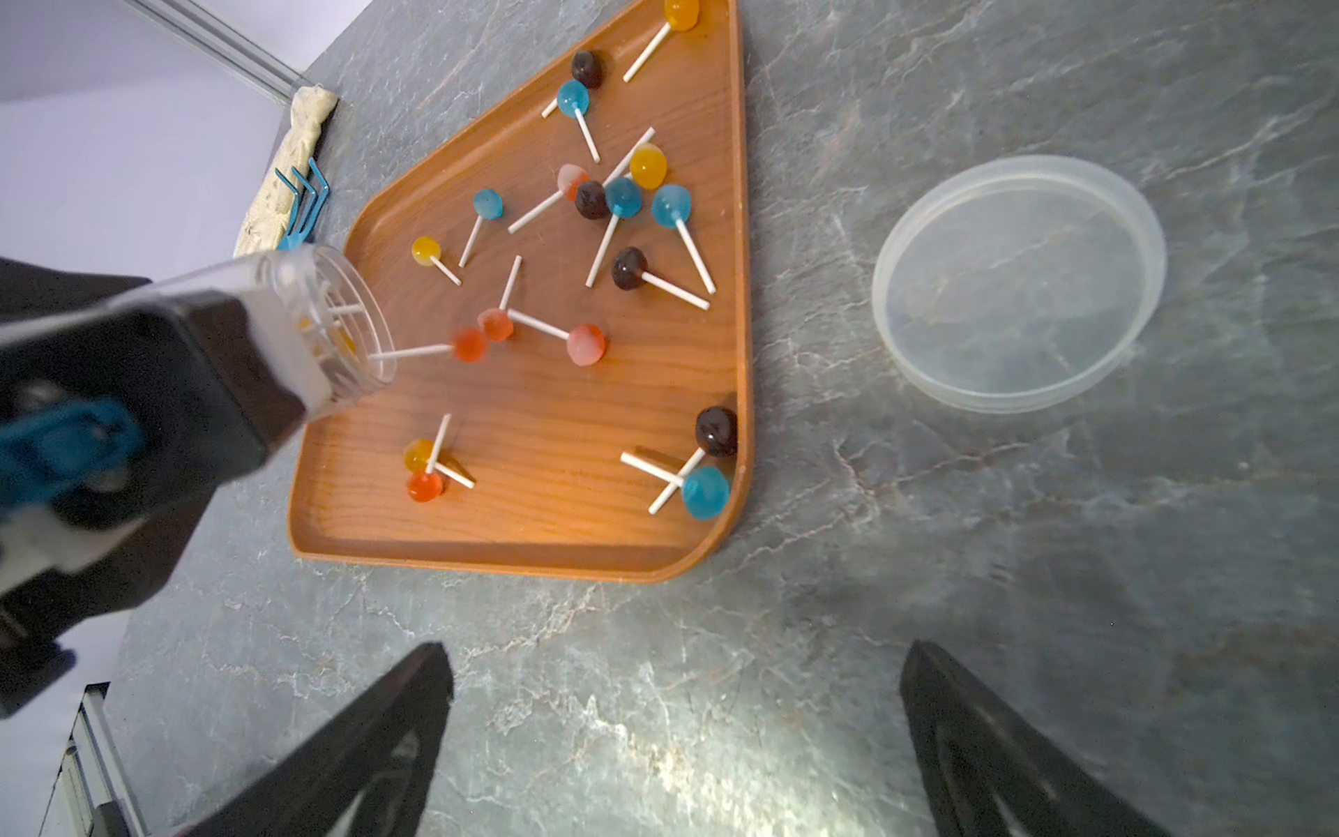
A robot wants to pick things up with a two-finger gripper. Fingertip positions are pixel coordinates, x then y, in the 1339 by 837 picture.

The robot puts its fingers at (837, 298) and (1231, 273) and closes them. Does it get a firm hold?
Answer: Yes

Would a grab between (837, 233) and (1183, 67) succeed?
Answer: No

